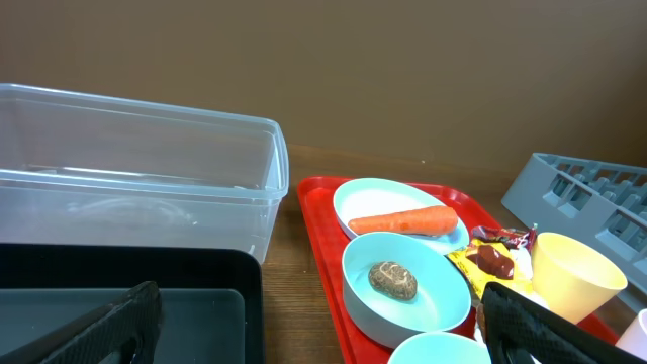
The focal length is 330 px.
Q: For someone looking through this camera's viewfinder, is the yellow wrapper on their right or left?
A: right
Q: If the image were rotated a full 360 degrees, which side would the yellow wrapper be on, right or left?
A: right
